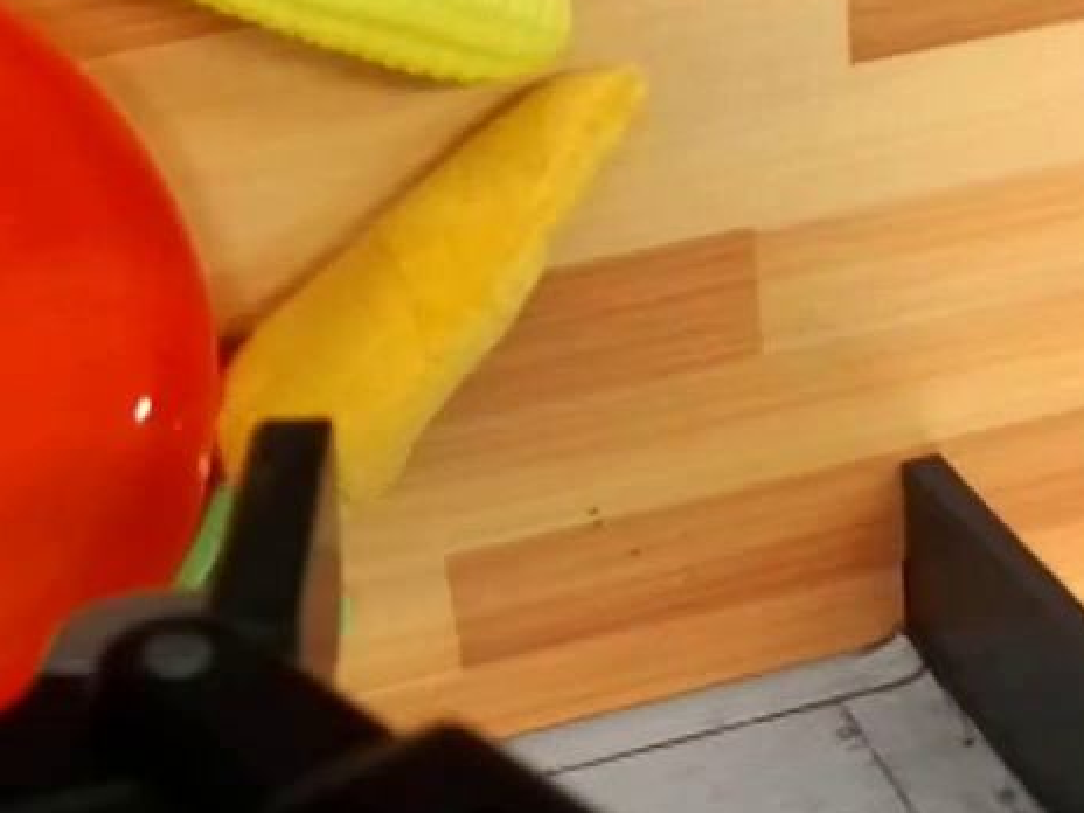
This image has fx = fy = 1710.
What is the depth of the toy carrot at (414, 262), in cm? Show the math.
Actual size: about 3.4 cm
Edge pixels: (364, 225), (506, 332)
Apparent size = sqrt((506 - 364)^2 + (332 - 225)^2) = 178 px
Depth = focal length * actual size / apparent size = 1710 * 3.4 / 178 = 32.7 cm
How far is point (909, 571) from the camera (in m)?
0.38
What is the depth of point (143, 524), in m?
0.34
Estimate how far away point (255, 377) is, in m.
0.32
